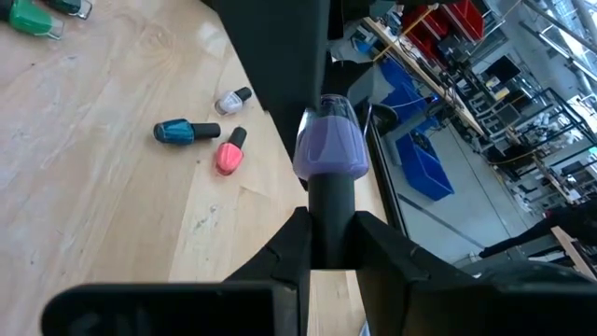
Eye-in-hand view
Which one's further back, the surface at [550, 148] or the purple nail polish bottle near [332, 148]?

The surface at [550, 148]

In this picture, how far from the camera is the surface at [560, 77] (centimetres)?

424 cm

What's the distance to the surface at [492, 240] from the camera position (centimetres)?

346 cm

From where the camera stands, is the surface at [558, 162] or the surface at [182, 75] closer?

The surface at [182, 75]

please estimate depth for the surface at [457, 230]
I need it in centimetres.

308 cm

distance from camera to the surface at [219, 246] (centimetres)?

25 cm

